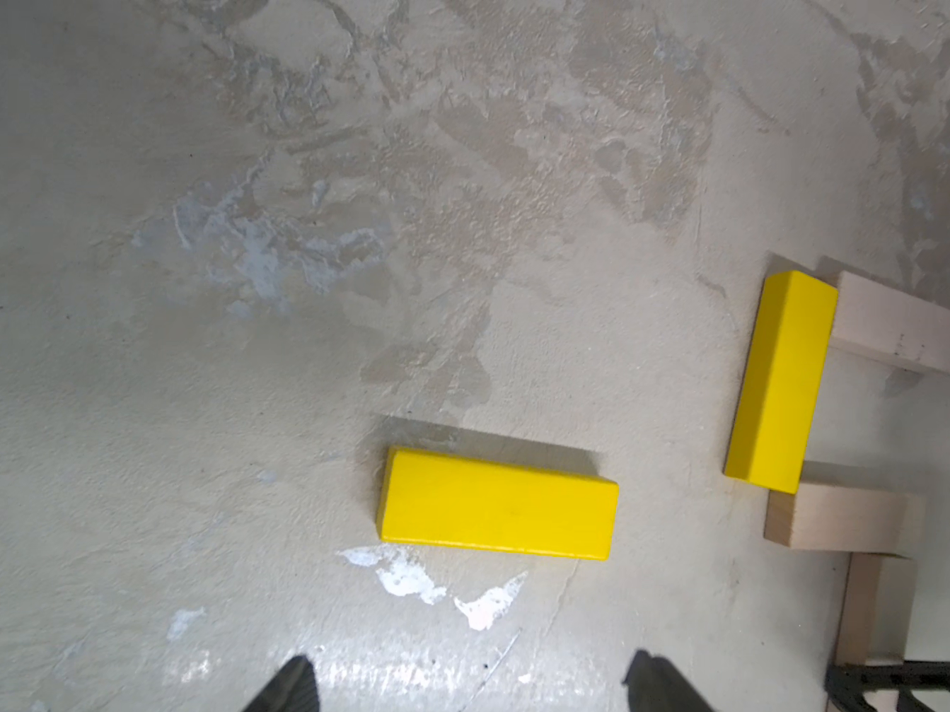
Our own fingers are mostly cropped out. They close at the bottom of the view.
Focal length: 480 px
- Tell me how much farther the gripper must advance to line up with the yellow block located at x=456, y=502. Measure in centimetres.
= 7.6
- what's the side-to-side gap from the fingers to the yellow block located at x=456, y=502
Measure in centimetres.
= left by 1.2
